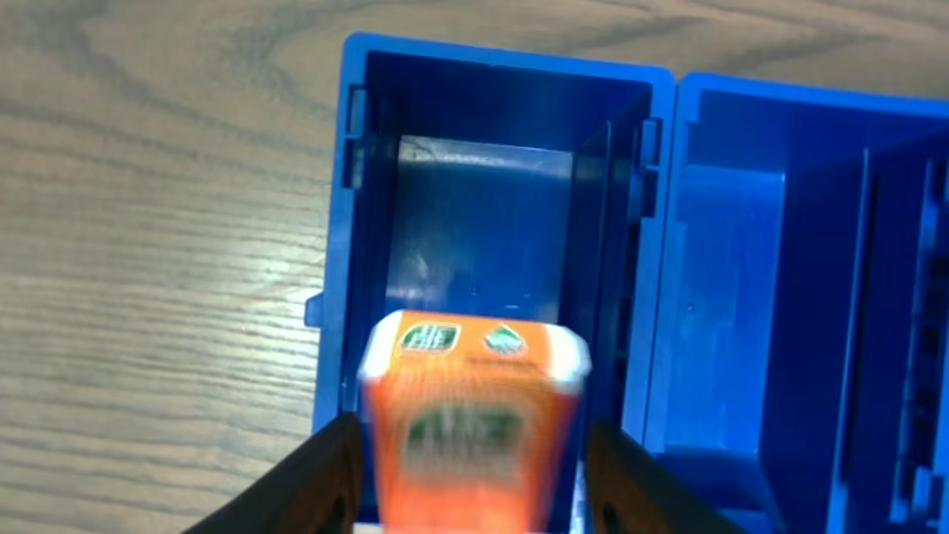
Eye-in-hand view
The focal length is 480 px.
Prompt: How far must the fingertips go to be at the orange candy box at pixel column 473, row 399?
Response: That's about 2.7 centimeters.

